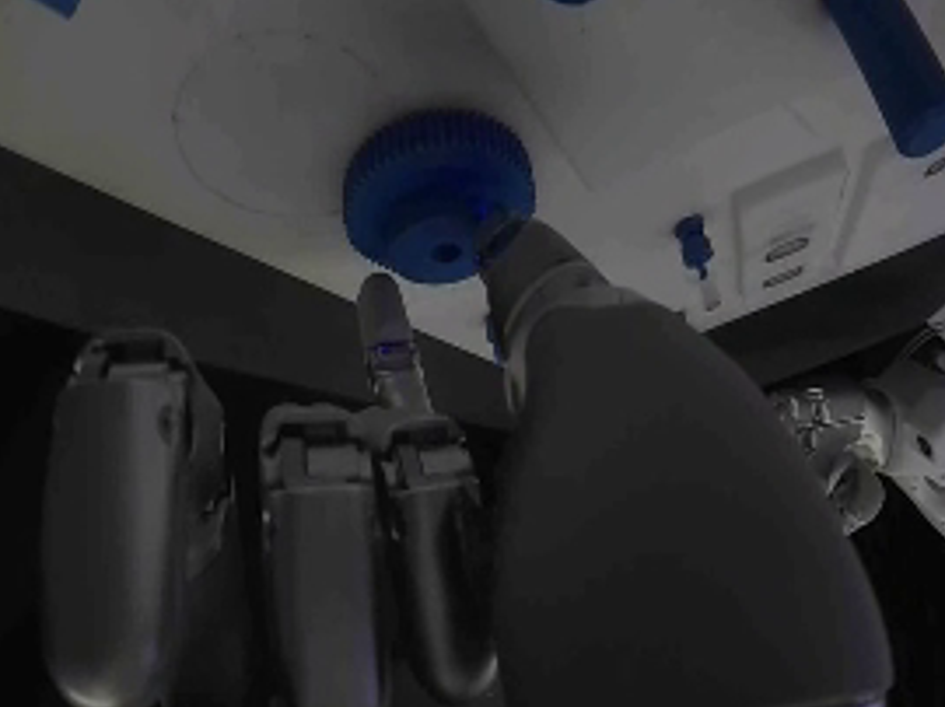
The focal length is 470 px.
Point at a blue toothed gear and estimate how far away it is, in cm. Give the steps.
Location: (418, 194)
Opposite edges: (370, 257), (502, 126)
Size in the image = √((502 - 370)² + (257 - 126)²) = 186 px
Physical size ≈ 5.0 cm
Depth = focal length × physical size / size in the image = 470 × 5.0 / 186 = 12.6 cm
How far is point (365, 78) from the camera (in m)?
0.107
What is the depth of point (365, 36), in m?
0.096
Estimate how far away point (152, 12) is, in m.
0.073
